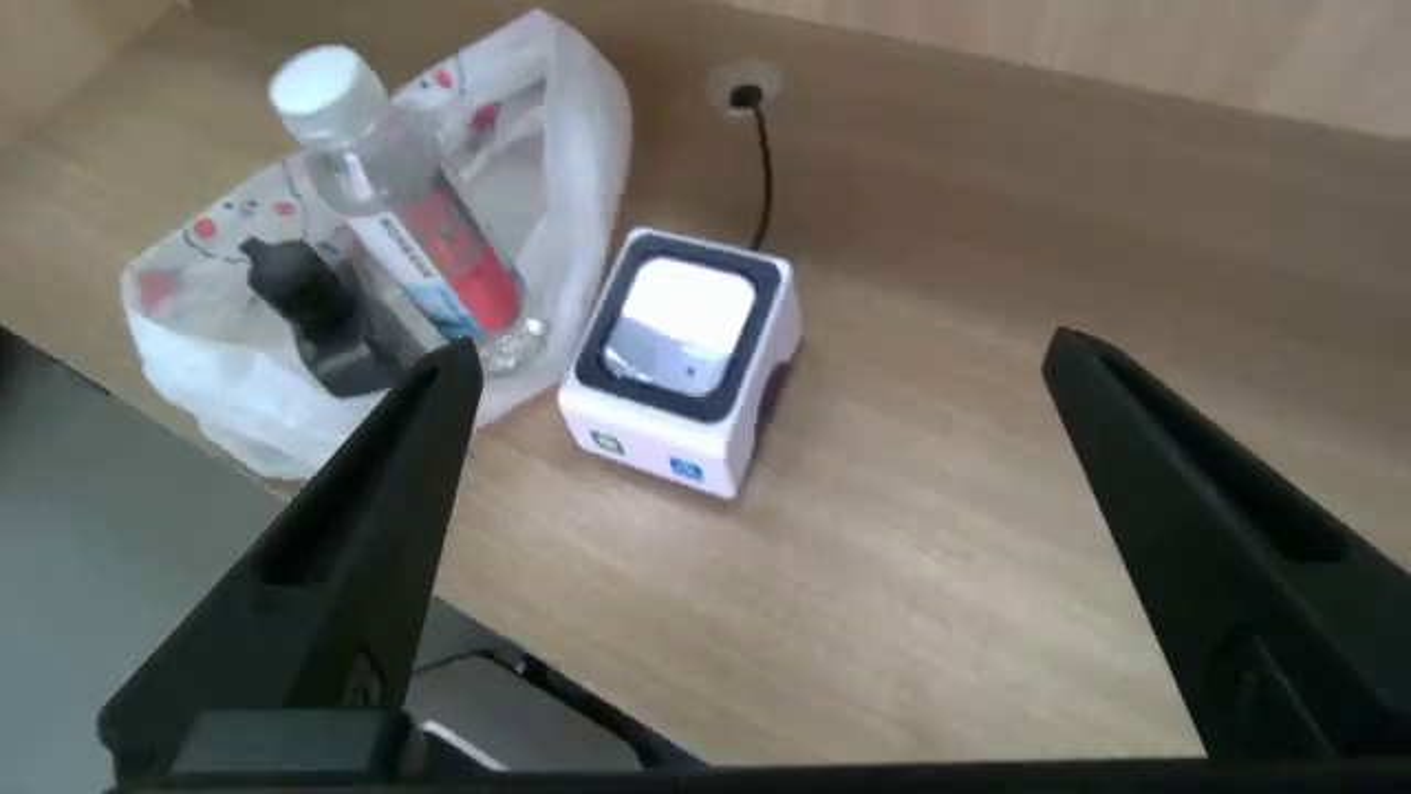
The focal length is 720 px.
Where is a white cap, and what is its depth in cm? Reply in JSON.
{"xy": [327, 91], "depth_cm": 27.7}
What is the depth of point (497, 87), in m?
0.500
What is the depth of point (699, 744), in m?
0.327
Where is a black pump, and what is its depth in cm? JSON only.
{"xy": [320, 320], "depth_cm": 34.1}
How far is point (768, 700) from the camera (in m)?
0.333
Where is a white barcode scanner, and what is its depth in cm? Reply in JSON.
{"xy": [671, 351], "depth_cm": 36.0}
